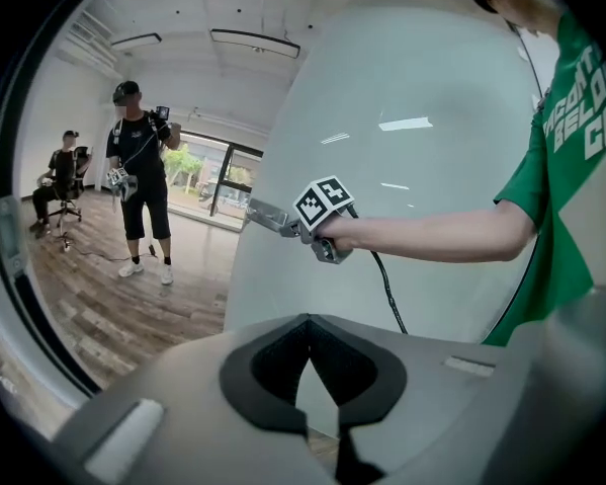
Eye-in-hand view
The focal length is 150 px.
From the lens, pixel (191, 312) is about 1.049 metres away.
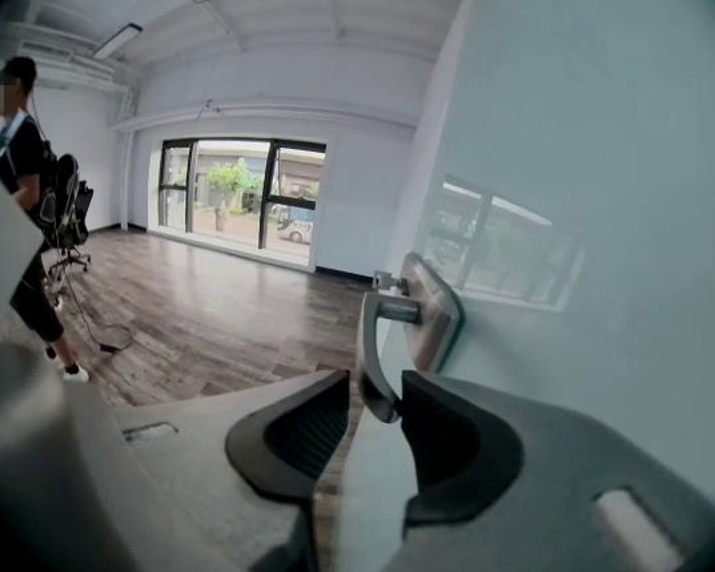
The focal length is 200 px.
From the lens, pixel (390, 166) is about 2.030 metres away.
